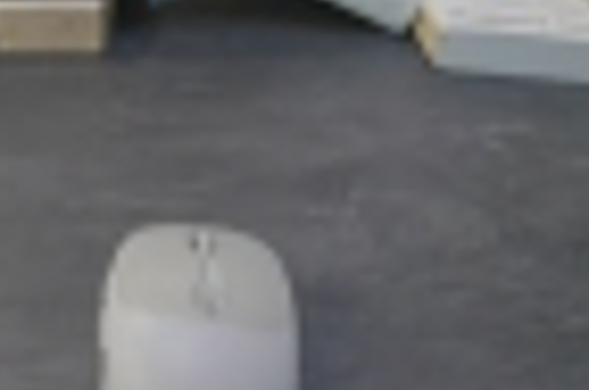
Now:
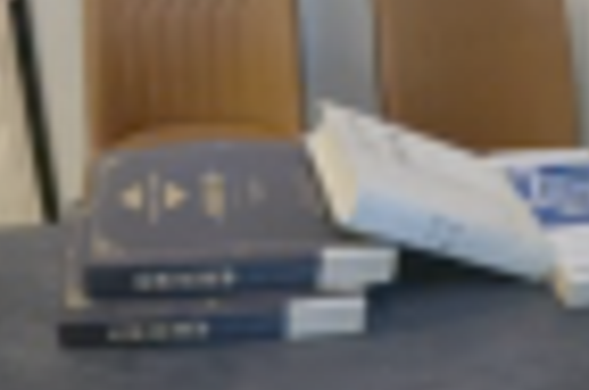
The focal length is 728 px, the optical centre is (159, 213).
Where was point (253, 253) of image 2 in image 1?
out of view
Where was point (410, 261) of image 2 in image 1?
out of view
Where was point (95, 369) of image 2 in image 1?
out of view
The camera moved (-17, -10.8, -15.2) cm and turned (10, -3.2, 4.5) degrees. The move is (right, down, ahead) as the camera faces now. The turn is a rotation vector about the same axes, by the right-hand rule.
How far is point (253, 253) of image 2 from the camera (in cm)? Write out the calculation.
Match in image 1: out of view, so can't triangulate
Estimated depth ≈ 54.1 cm
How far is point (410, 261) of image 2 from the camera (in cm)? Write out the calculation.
Match in image 1: out of view, so can't triangulate
Estimated depth ≈ 61.7 cm
